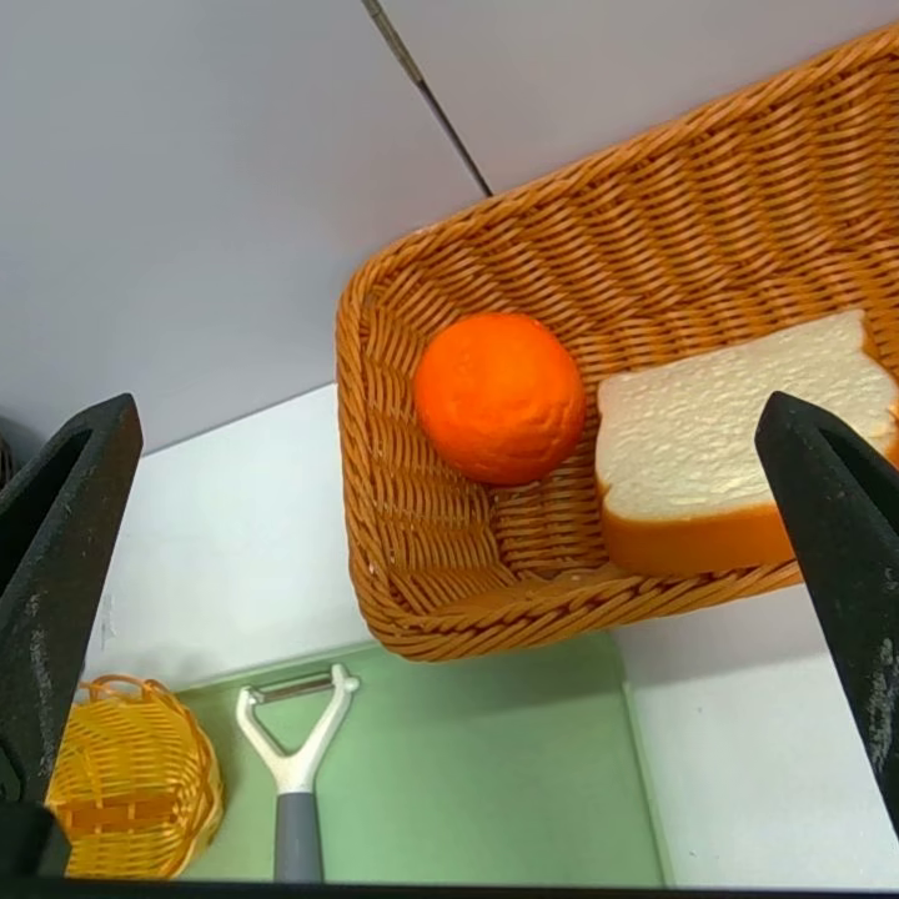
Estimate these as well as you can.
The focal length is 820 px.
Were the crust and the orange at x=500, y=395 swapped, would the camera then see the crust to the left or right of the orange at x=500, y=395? left
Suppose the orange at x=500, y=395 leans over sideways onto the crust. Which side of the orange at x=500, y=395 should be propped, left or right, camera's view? right
